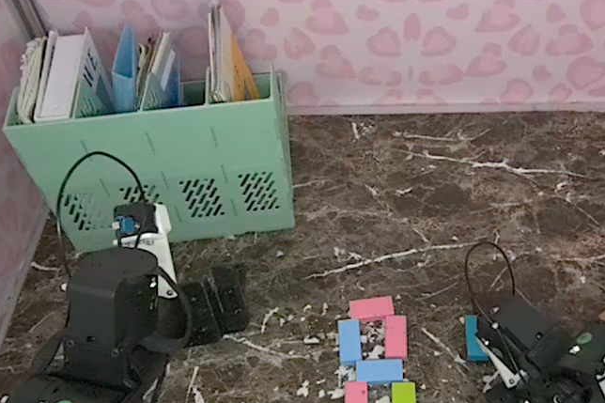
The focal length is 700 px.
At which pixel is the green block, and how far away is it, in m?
(404, 396), 0.903 m
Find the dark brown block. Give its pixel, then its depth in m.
(503, 302), 0.724 m
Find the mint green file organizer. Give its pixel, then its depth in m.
(221, 166), 0.954 m
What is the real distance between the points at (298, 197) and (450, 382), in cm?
38.0
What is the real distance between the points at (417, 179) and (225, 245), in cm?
32.0
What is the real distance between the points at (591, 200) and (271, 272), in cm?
51.2
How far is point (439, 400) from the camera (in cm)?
90.6
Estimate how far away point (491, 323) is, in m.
0.71
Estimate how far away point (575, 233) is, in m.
1.07
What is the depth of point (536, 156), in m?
1.18
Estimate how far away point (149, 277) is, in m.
0.55
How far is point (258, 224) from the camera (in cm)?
104.0
